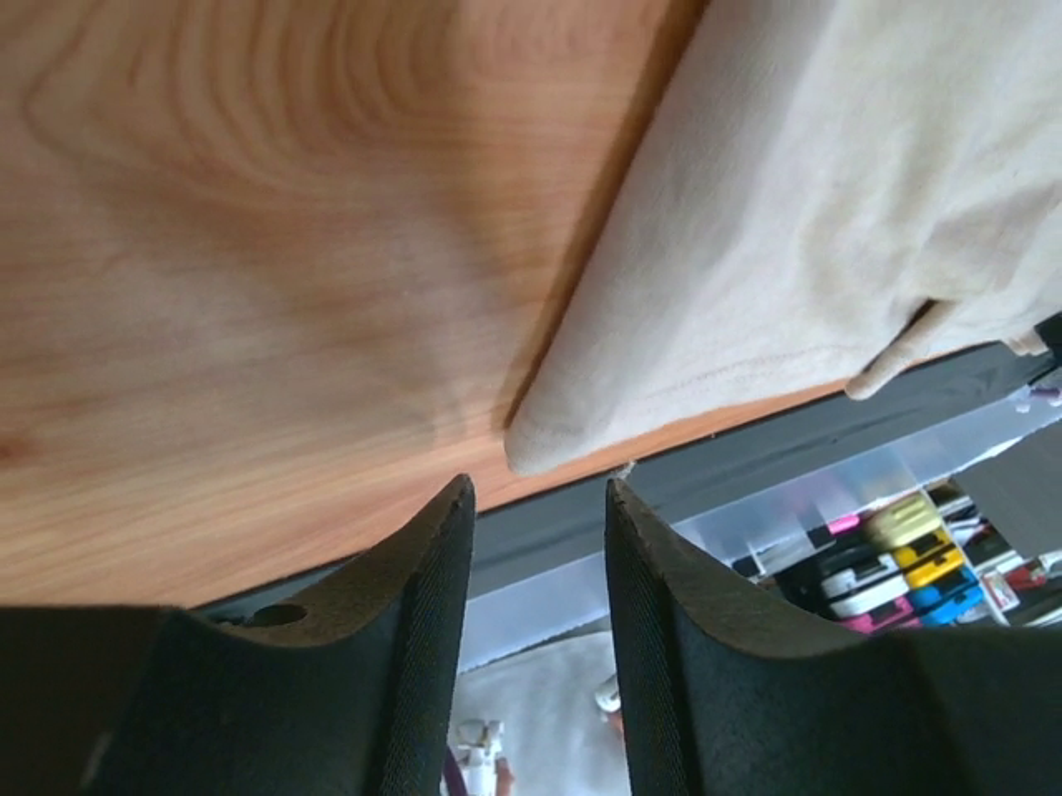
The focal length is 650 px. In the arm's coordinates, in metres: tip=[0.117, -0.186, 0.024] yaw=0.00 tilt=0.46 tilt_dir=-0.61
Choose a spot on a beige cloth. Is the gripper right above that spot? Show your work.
Beige cloth: at (835, 211)
Going straight down, the gripper lands at: (510, 427)
Gap right in the picture ≈ 0.069 m
Gap up in the picture ≈ 0.047 m
Picture right, in the arm's axes = (cos(yaw), sin(yaw)) = (cos(0.00), sin(0.00)) = (1.000, 0.000)
Picture up, in the arm's axes = (-sin(yaw), cos(yaw)) = (0.000, 1.000)
Move = gap right * picture right + gap up * picture up = 0.069 * (1.000, 0.000) + 0.047 * (0.000, 1.000) = (0.069, 0.047) m
Goal = tip + move = (0.117, -0.186) + (0.069, 0.047) = (0.186, -0.139) m
Distance to move = sqrt(0.069^2 + 0.047^2) = 0.083 m
Lined up (within 0.02 m)? 0.083 >= 0.02, so no
